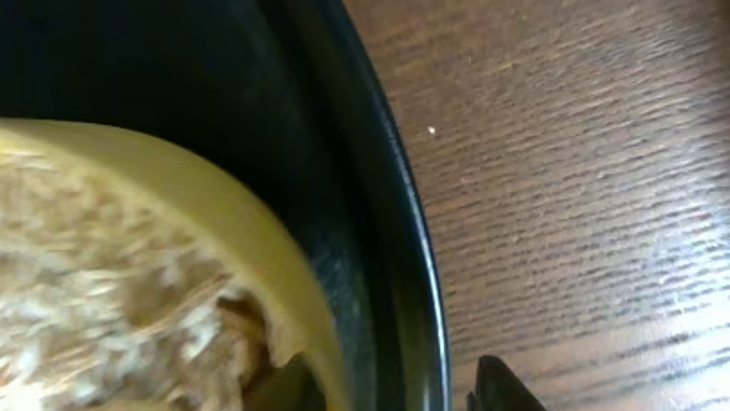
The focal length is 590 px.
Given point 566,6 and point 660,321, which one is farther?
point 660,321

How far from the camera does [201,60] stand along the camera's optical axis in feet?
0.381

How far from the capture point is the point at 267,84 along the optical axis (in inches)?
4.57

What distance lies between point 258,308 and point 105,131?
47 millimetres

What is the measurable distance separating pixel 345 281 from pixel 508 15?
6.4cm

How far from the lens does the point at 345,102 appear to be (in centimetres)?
11.3

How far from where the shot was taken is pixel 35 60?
119 mm

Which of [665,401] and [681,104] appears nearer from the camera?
[681,104]

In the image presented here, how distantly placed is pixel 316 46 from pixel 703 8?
0.076m

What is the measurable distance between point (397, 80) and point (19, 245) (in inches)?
3.18

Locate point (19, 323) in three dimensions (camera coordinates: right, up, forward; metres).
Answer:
(-0.067, -0.023, 0.119)

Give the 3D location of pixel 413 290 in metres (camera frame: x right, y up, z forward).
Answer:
(0.010, -0.017, 0.119)

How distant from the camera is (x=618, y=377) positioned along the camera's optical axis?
13.8 centimetres

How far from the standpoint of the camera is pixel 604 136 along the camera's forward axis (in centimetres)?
12.0

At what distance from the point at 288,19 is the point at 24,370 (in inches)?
3.37

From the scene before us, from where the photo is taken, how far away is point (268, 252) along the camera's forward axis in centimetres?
10.8

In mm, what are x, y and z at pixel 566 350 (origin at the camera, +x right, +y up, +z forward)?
(47, -34, 137)

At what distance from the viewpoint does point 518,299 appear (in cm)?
13.4

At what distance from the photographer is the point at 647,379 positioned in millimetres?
138

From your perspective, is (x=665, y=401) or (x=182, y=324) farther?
(x=665, y=401)

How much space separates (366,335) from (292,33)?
0.065m
